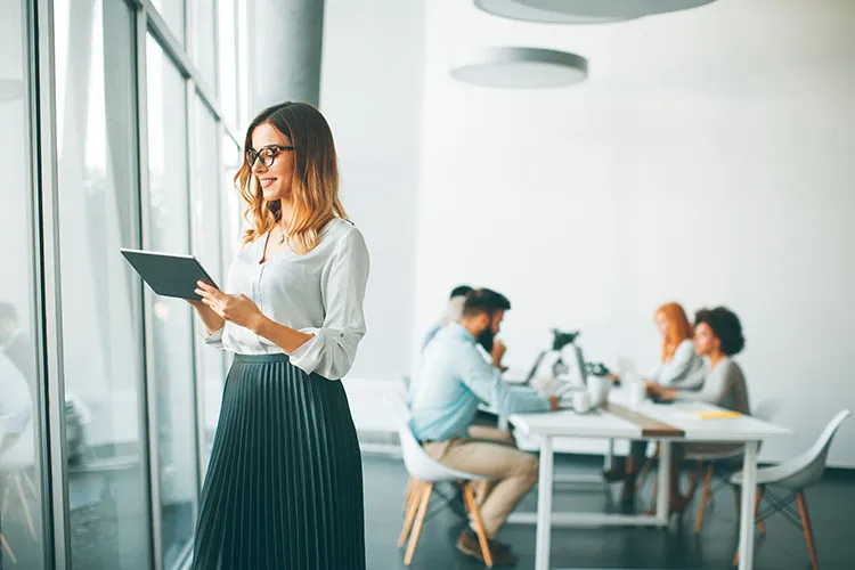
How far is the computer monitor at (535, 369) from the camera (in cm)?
595.3
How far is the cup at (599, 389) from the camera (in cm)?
462.5
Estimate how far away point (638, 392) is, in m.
4.76
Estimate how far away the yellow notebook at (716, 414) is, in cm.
433.2
